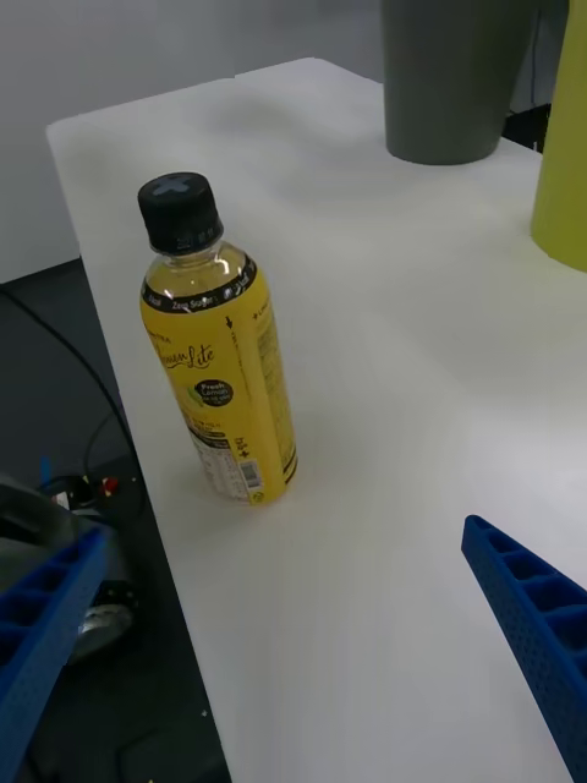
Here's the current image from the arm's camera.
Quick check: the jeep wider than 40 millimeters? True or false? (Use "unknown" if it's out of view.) unknown
At what distance from the camera does the bottle appear (mm)? Digits only. (Use "unknown" if it's out of view.) 222
